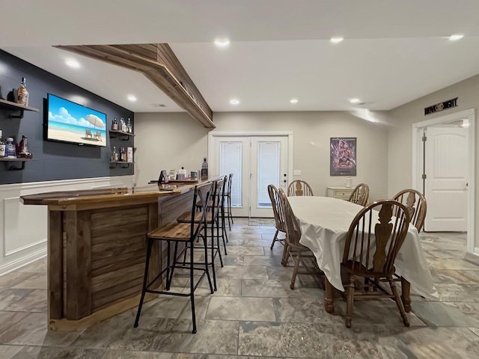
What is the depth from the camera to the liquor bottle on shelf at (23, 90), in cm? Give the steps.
Opposite edges: (23, 77), (23, 105)
Actual size across the line of sight ≈ 32.1 cm
Apparent size = 105 − 77 = 28 px
Focal length ≈ 220 px
Distance from the camera = focal length × actual size / apparent size = 220 × 32.1 / 28 = 252.2 cm
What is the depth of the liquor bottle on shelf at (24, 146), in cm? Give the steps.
Opposite edges: (24, 135), (24, 158)
Actual size across the line of sight ≈ 26.5 cm
Apparent size = 158 − 135 = 23 px
Distance from the camera = focal length × actual size / apparent size = 220 × 26.5 / 23 = 253.5 cm
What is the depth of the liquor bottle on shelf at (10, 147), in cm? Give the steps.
Opposite edges: (11, 137), (11, 158)
Actual size across the line of sight ≈ 23.3 cm
Apparent size = 158 − 137 = 21 px
Distance from the camera = focal length × actual size / apparent size = 220 × 23.3 / 21 = 244.1 cm
